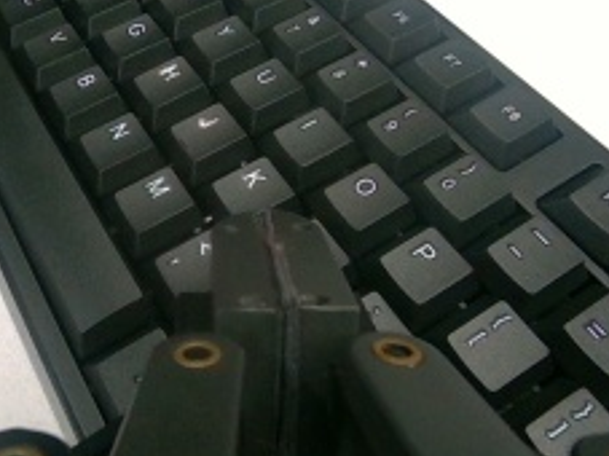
**Question:** Determine the distance from the keyboard at column 285, row 108 to the surface at column 435, row 221. In mm, please. Reply in plain English.
**Answer:** I'd say 42 millimetres.

**Question:** distance from camera to the keyboard at column 285, row 108, in mm? Reply in plain English.
**Answer:** I'd estimate 138 millimetres.

**Question:** Need the farther of the surface at column 280, row 384 and the surface at column 435, row 221 from the camera. Reply in plain English.
**Answer:** The surface at column 435, row 221, it's more distant.

**Question:** Calculate the distance from the surface at column 25, row 226 to the surface at column 596, row 186. In mm, please. Reply in plain English.
**Answer:** Best guess: 120 millimetres.

**Question:** What's the depth of the surface at column 325, row 264 in this frame, in mm? Reply in plain English.
**Answer:** Somewhere near 83 millimetres.

**Question:** How far is the surface at column 283, row 65 from where the picture was taken, in mm? Reply in plain English.
**Answer:** Roughly 143 millimetres.

